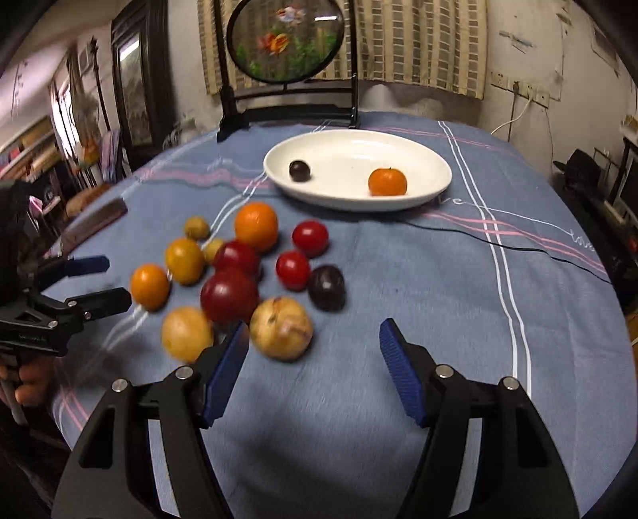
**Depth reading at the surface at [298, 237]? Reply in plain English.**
The camera is separated from the surface at [298, 237] by 8.2 inches.

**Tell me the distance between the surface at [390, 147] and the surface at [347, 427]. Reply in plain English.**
A string stretched from the surface at [390, 147] to the surface at [347, 427] would measure 15.6 inches.

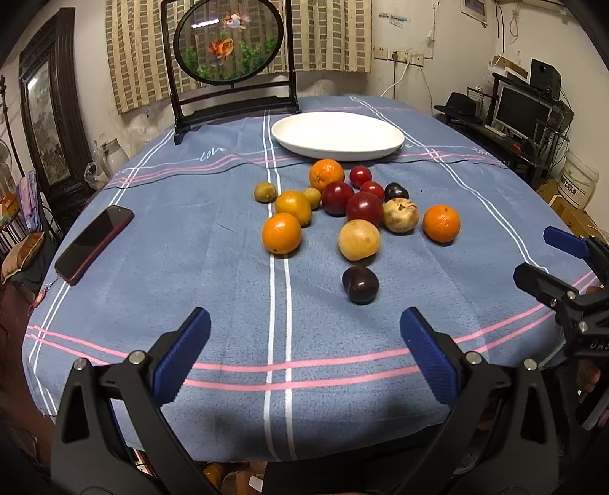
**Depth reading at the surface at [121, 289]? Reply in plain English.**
The camera is separated from the surface at [121, 289] by 7.6 inches.

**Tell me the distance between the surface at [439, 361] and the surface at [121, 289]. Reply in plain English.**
A string stretched from the surface at [439, 361] to the surface at [121, 289] would measure 11.0 inches.

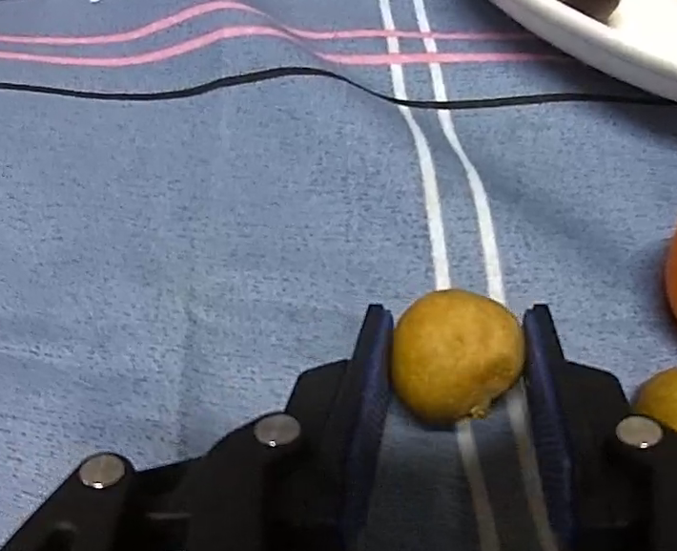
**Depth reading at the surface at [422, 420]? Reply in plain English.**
The camera is separated from the surface at [422, 420] by 5.1 inches.

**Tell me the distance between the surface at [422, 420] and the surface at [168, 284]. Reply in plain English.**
A string stretched from the surface at [422, 420] to the surface at [168, 284] would measure 2.9 inches.

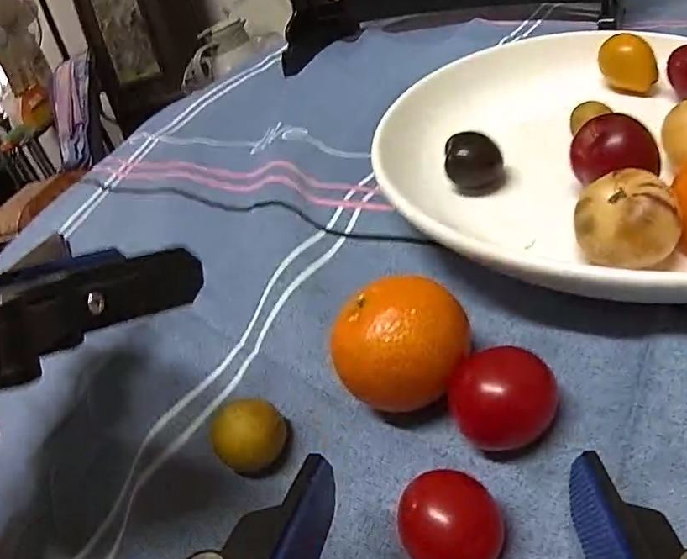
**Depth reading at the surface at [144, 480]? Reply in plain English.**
The camera is separated from the surface at [144, 480] by 7.3 inches.

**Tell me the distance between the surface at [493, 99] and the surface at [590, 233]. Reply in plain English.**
A string stretched from the surface at [493, 99] to the surface at [590, 233] would measure 6.4 inches.

